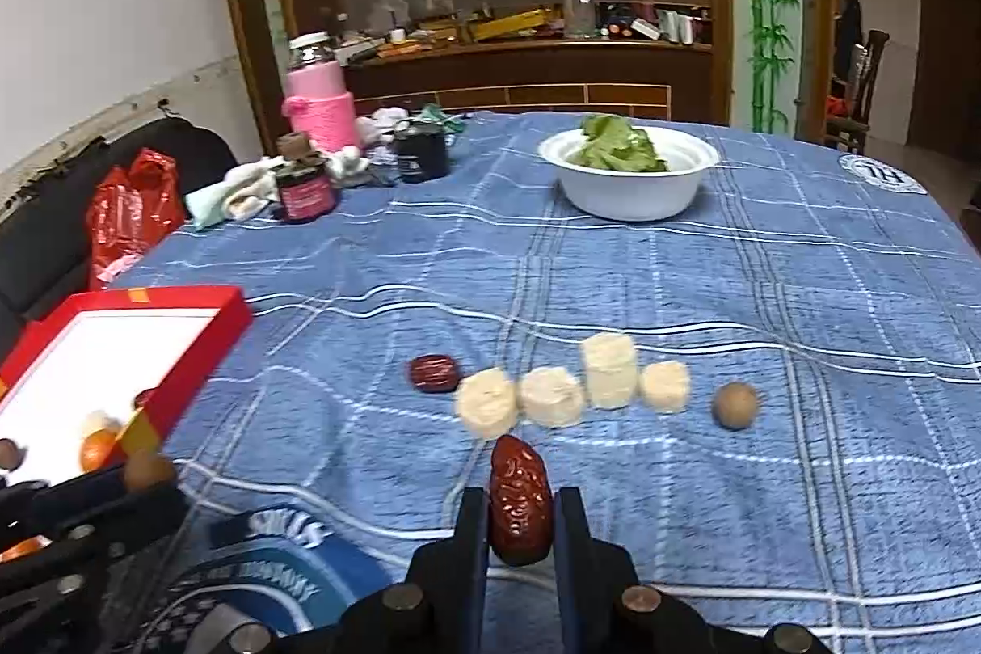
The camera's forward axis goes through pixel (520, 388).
Q: Tell me the coordinates of the brown ball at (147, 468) in the camera's frame of reference, where the axes are x right, y down, z forward, in m.
A: (-0.133, 0.032, 0.141)
Q: where is the dried red date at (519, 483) relative to the camera? answer as x, y, z in m, using x right, y down, z forward.
A: (0.001, 0.025, 0.117)
